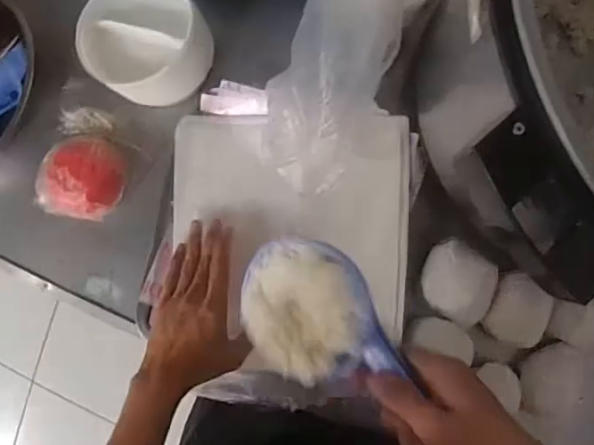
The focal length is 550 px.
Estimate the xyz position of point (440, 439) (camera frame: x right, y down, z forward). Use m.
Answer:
(0.094, 0.137, 0.323)

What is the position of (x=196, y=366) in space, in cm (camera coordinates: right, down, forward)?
(-9.6, 13.8, 50.6)

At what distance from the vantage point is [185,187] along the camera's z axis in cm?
59.6

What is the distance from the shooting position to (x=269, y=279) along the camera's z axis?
36.9 cm

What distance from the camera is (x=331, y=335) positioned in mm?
359

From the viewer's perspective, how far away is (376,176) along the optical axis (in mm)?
584

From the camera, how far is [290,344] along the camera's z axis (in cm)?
37.0

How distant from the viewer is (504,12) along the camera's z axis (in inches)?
11.65

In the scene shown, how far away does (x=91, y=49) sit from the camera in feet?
1.69

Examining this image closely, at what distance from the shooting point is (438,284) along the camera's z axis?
22.05 inches

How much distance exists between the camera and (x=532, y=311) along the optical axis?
1.849 ft

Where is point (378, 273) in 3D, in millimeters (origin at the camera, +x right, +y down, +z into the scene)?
(86, 53, 568)
